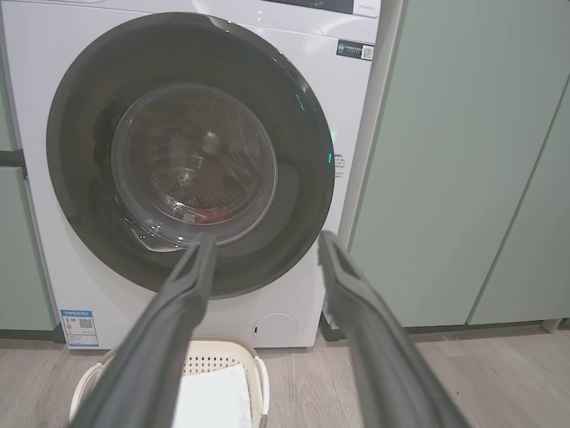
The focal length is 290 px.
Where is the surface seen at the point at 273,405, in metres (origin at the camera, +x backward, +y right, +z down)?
(-0.650, -0.026, 0.424)

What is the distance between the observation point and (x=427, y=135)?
23.49 inches

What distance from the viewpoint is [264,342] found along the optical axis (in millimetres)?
753

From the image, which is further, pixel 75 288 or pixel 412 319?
pixel 412 319

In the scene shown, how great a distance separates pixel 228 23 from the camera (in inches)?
17.02

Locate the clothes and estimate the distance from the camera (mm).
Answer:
(206,216), 612 mm

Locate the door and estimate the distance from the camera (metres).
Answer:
(80, 130), 0.468 metres

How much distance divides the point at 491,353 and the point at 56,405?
113.5 cm

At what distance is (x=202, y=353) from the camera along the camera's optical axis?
621 millimetres

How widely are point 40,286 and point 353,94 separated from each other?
75.5 centimetres

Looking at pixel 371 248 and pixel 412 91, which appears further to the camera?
pixel 371 248

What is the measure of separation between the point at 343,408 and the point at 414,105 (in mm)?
669

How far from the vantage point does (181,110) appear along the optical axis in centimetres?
51.6

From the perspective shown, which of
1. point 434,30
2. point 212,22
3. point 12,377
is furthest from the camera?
point 12,377

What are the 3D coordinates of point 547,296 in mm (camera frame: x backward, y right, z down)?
(-881, 793, 250)

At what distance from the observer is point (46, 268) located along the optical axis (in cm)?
59.0

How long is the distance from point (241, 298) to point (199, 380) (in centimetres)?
19.0

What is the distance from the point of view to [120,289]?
0.627 meters

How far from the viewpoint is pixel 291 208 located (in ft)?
1.879
